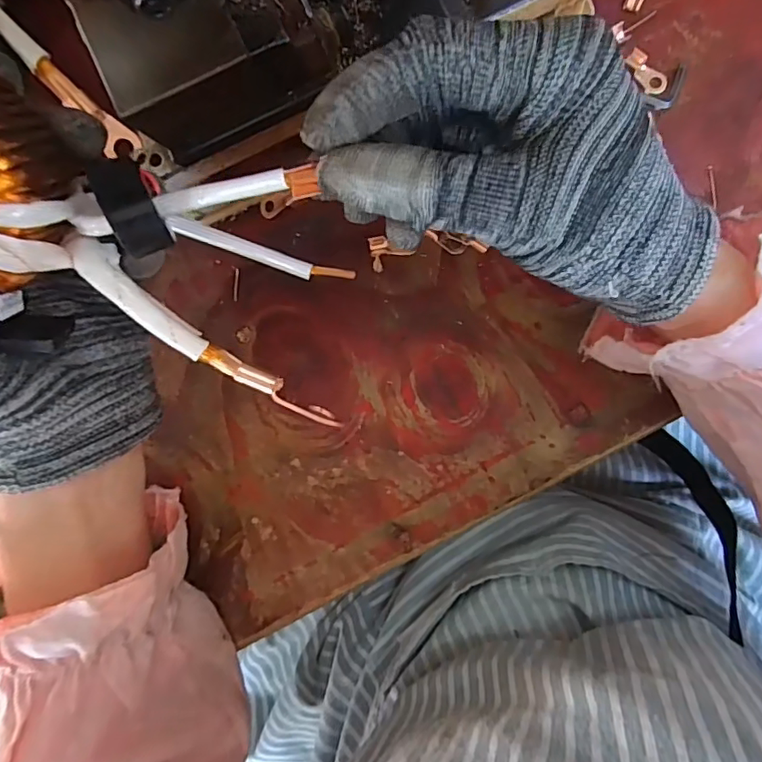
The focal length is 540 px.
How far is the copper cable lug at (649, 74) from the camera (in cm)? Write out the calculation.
Edge pixels: (628, 55), (663, 92)
Physical size ≈ 2.6 cm
Size in pixels = √((663 - 628)² + (92 - 55)²) = 51 px
Depth = focal length · physical size / size in pixels = 540 · 2.6 / 51 = 27.5 cm
